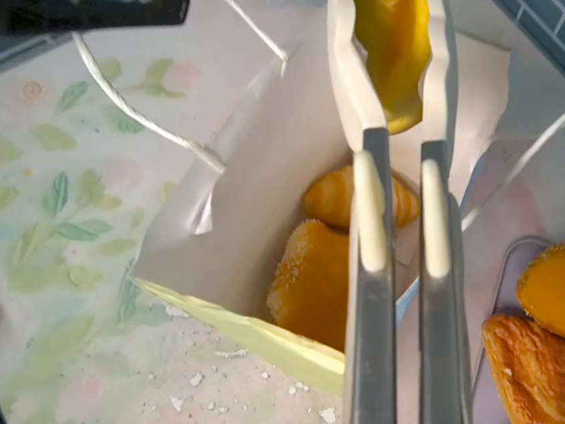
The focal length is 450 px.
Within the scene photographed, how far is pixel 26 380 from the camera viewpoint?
0.50 meters

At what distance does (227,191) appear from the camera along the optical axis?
0.27m

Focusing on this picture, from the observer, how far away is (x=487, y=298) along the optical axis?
454 millimetres

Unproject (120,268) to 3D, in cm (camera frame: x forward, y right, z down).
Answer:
(52.5, -15.6, 5.6)

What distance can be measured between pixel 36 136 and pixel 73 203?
0.308 feet

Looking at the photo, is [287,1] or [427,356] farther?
[287,1]

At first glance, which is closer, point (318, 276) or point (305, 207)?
point (318, 276)

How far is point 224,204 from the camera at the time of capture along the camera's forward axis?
0.889ft

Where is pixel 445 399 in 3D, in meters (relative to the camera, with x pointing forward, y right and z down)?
(0.070, 0.027, 0.029)

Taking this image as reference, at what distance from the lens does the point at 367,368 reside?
7.1 cm

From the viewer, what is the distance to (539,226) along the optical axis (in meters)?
0.47

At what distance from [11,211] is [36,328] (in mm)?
125

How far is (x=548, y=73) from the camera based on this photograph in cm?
52.6

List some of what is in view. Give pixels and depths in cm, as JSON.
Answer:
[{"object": "flaky pastry", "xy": [547, 382], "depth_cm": 36.7}, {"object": "croissant", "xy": [339, 199], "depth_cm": 41.3}, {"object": "paper bag", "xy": [249, 187], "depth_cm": 29.4}, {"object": "sugared bun", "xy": [314, 278], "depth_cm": 37.2}]

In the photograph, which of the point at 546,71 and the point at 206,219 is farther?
the point at 546,71

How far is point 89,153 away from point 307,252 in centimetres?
31.6

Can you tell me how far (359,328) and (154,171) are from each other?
510 mm

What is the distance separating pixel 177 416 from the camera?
0.47m
